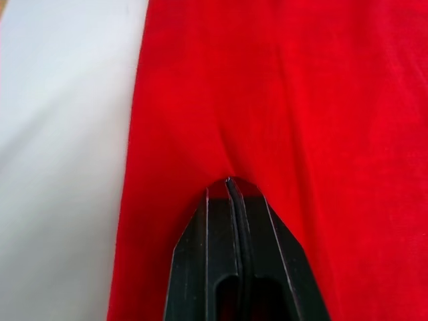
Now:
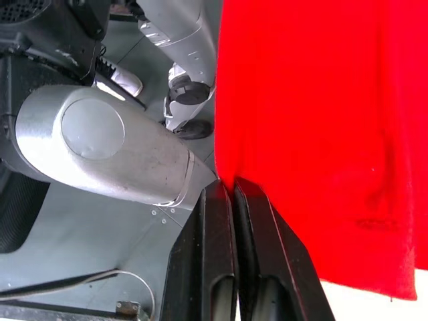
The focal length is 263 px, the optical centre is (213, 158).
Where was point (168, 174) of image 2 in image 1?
out of view
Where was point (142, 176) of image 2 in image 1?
out of view
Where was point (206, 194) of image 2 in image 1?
on the gripper
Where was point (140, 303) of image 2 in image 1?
out of view
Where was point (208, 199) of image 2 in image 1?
on the gripper
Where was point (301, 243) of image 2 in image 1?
on the gripper
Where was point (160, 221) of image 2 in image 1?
out of view
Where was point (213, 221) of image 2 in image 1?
on the gripper
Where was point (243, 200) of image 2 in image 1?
on the gripper
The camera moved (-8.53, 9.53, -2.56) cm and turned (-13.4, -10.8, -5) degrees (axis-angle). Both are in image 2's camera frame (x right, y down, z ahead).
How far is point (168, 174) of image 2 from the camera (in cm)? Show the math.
In image 1: out of view, so can't triangulate
Depth ~ 30.3 cm
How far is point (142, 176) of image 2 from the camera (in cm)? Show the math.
In image 1: out of view, so can't triangulate
Depth ~ 27.3 cm
